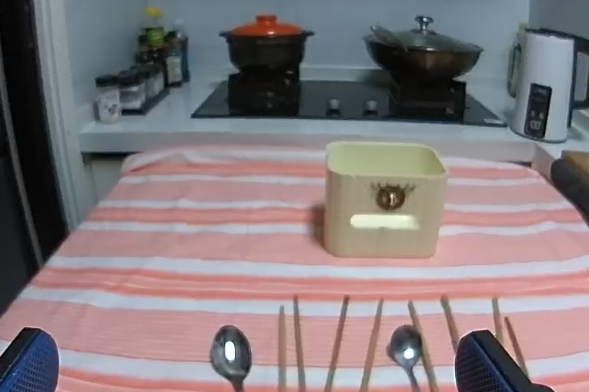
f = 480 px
In reality, the pale wooden utensil holder box at column 383, row 191 is 16 cm wide.
Seen from the camera, the pale wooden utensil holder box at column 383, row 191 lies at a depth of 59 cm.
